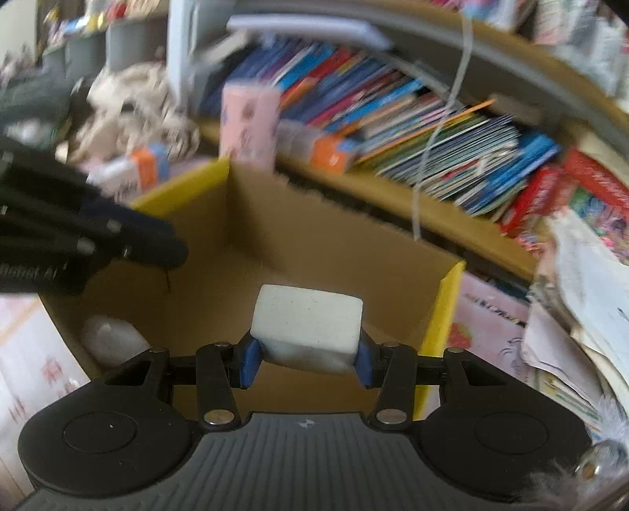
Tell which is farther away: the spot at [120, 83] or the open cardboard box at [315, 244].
The spot at [120, 83].
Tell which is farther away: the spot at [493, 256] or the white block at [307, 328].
The spot at [493, 256].
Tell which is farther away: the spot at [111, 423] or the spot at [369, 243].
The spot at [369, 243].
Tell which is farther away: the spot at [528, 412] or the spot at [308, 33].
The spot at [308, 33].
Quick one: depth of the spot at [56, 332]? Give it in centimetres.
About 22.5 cm.
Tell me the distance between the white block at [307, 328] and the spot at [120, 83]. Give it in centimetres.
About 59.9 cm.
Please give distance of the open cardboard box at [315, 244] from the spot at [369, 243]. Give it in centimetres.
About 5.3 cm.
